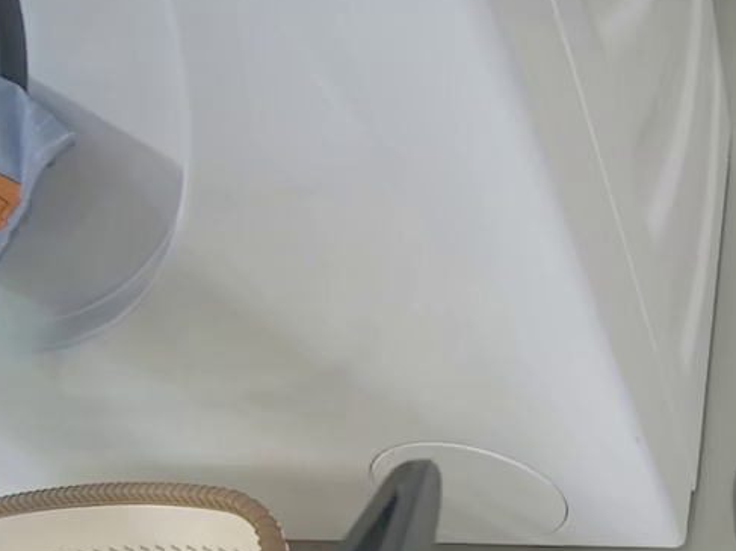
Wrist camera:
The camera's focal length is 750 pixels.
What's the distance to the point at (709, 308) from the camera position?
463mm
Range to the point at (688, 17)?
456mm
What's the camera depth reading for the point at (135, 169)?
302mm
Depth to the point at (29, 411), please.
463mm
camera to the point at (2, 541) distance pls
495mm
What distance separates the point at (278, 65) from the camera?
226mm
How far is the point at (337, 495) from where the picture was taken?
428mm
